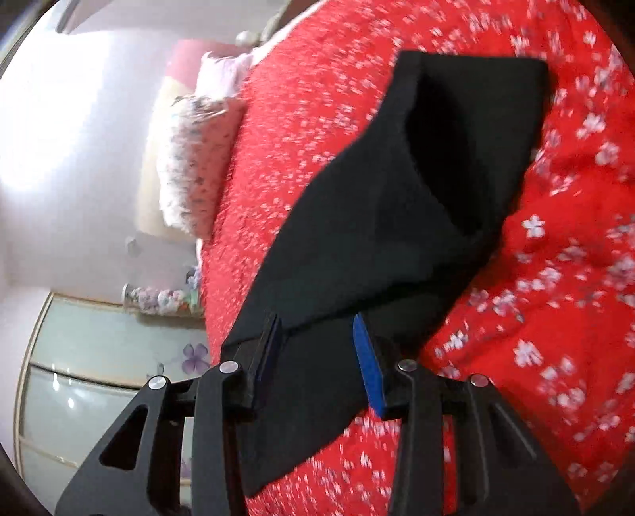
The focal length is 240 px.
What's the z-distance of the surface at (184, 335) from the camera?
Answer: About 197.4 cm
When you look at this picture and think about how far things are from the camera, which would you say is nearer, the surface at (133, 216) or the surface at (369, 420)?
Answer: The surface at (369, 420)
which one is more distant the surface at (397, 56) or the surface at (118, 218)
Answer: The surface at (118, 218)
